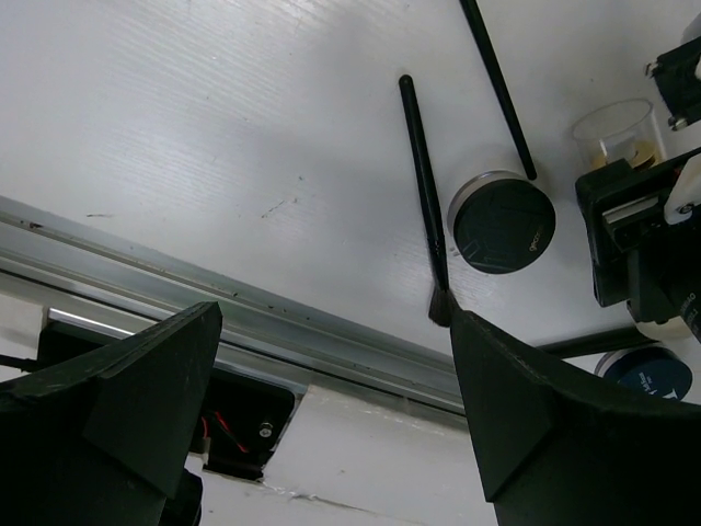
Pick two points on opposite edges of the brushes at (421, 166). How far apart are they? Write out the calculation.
Actual size ≈ 17.6 cm
Opposite edges: (410, 77), (443, 326)
Size in the image = √((443 − 410)² + (326 − 77)²) = 251 px
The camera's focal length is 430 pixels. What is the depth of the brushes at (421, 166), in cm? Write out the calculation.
Depth = focal length × actual size / size in the image = 430 × 17.6 / 251 = 30.2 cm
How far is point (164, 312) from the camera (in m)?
0.34
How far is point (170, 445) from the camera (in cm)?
11.1
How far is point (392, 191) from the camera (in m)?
0.28
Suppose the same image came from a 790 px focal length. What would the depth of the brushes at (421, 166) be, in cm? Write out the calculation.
Depth = focal length × actual size / size in the image = 790 × 17.6 / 251 = 55.4 cm
